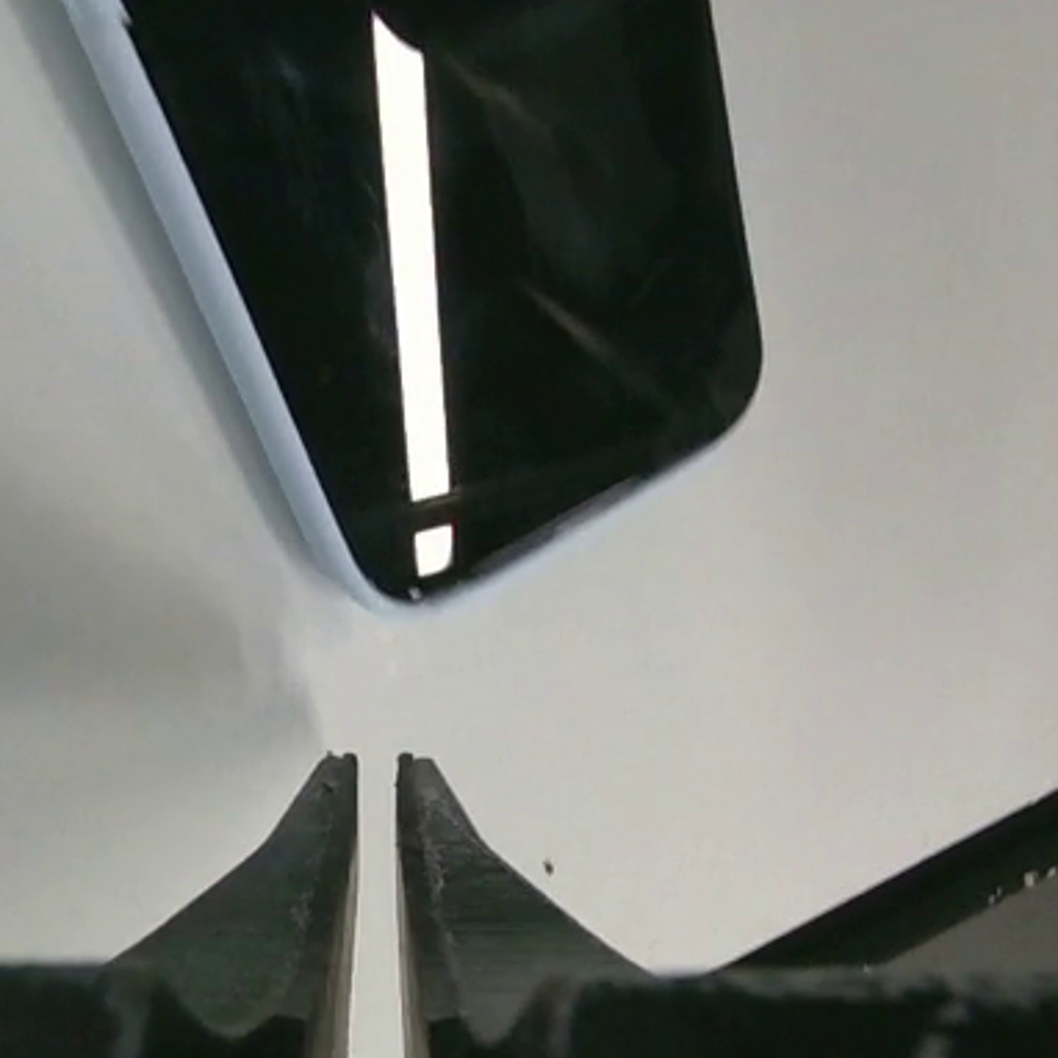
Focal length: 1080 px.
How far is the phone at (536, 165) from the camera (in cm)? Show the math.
Physical size ≈ 7.7 cm
Edges: (205, 313), (721, 83)
Size in the image = √((721 - 205)² + (313 - 83)²) = 565 px
Distance from the camera = focal length · physical size / size in the image = 1080 · 7.7 / 565 = 14.7 cm
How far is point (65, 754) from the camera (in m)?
0.149
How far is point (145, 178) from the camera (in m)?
0.128
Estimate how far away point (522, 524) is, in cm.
15.6
